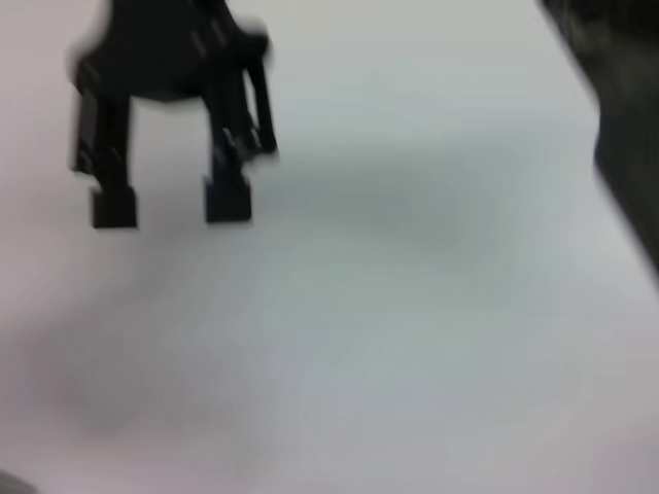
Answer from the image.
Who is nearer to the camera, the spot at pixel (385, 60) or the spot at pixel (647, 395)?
The spot at pixel (647, 395) is closer.

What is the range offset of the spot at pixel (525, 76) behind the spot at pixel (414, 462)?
Just about 10 centimetres.

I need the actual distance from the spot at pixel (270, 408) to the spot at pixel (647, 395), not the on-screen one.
Roughly 18 centimetres.

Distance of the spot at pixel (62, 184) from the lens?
39 centimetres or so.

